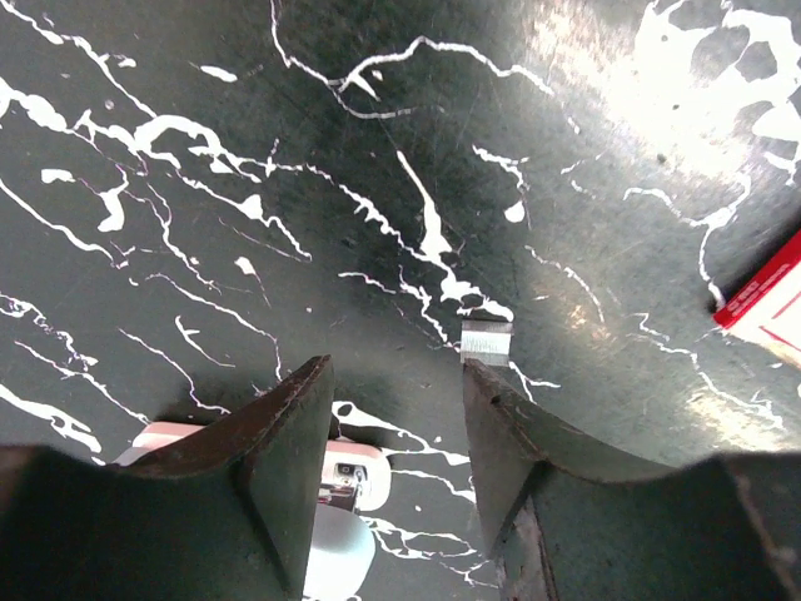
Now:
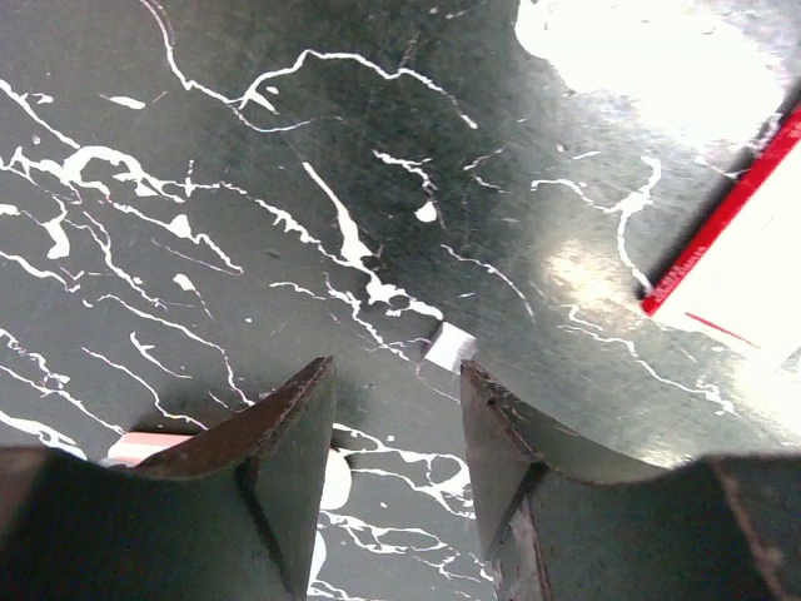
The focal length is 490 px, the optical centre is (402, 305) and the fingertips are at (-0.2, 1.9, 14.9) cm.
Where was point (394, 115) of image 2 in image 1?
[500, 112]
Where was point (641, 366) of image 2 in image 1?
[701, 378]
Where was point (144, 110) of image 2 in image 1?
[235, 83]
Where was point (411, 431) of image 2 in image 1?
[460, 433]
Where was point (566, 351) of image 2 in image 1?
[630, 359]
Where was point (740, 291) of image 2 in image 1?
out of view
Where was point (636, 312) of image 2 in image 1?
[706, 324]
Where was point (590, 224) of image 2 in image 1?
[674, 235]
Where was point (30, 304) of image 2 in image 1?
[68, 279]
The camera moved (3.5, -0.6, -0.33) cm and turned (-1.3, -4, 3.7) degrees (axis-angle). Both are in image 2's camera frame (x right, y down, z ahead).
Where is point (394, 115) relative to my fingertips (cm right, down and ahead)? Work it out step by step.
In image 1: (500, 112)
Lens distortion: small
Without the rotation = (500, 112) rotated by (1.3, 4, -3.7) degrees = (524, 89)
Shift in x = 524 - 394 = 130 px
Pixels from centre = 524 - 402 = 122 px
Depth = (focal length * move right - pixels from centre * move ahead) / shift = (490 * 3.5 - 122 * (-0.33)) / 130 = (1715 - (-40.26)) / 130 = 1755.26 / 130 = 13.5 cm
Right of the camera = (x - centre x) * depth / focal length = (394 - 402) * 13.5 / 490 = -0.2 cm
Down from the camera = (y - centre y) * depth / focal length = (115 - 305) * 13.5 / 490 = -5.2 cm
From the fingertips = (right, down, depth) - fingertips = (-0.2, -5.2, 13.5) - (-0.2, 1.9, 14.9) = (0.0, -7.1, -1.4) cm
If I closed now, would that point be between the fingertips? no
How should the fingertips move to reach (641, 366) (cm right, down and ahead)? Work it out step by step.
In image 1: (701, 378)
Lens distortion: small
Without the rotation = (701, 378) rotated by (1.3, 4, -3.7) degrees = (753, 348)
Shift in x = 753 - 641 = 112 px
Pixels from centre = 753 - 402 = 351 px
Depth = (focal length * move right - pixels from centre * move ahead) / shift = (490 * 3.5 - 351 * (-0.33)) / 112 = (1715 - (-115.83)) / 112 = 1830.83 / 112 = 16.3 cm
Right of the camera = (x - centre x) * depth / focal length = (641 - 402) * 16.3 / 490 = 8.0 cm
Down from the camera = (y - centre y) * depth / focal length = (366 - 305) * 16.3 / 490 = 2.0 cm
From the fingertips = (right, down, depth) - fingertips = (8.0, 2.0, 16.3) - (-0.2, 1.9, 14.9) = (8.2, 0.1, 1.4) cm
If I closed now, would that point be between the fingertips? no
